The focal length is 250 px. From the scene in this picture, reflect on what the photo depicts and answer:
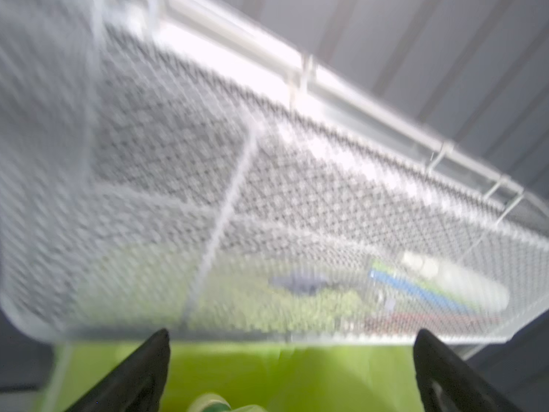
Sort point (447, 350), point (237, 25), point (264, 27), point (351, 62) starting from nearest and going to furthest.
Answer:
point (447, 350) → point (237, 25) → point (264, 27) → point (351, 62)

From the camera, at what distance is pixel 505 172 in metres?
0.275

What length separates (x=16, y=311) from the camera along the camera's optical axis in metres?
0.099

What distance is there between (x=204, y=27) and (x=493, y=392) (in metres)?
0.173

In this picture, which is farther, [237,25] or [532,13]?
[532,13]

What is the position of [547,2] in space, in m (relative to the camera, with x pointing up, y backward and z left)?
(0.144, -0.172, -0.206)

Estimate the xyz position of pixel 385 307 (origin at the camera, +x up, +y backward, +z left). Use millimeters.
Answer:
(-70, -179, -82)

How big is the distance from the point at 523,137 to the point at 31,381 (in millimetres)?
672

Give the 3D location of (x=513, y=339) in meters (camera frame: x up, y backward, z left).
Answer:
(-0.282, -0.528, -0.541)

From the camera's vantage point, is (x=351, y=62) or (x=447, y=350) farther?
(x=351, y=62)

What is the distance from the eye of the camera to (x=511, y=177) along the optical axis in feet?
0.930

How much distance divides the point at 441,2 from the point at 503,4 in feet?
0.169

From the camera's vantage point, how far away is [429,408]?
0.264ft

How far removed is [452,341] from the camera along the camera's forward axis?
0.190 meters

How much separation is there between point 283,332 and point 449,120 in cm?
22.7

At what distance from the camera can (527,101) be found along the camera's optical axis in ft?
0.726

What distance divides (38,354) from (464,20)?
546 millimetres

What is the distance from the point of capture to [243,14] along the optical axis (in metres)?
0.152

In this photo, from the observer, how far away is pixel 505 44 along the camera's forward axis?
186 millimetres

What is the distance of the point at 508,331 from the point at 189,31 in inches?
14.15

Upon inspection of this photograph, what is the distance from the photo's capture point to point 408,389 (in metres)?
0.234

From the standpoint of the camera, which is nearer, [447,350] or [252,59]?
[447,350]

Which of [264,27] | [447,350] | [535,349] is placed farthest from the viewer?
[535,349]
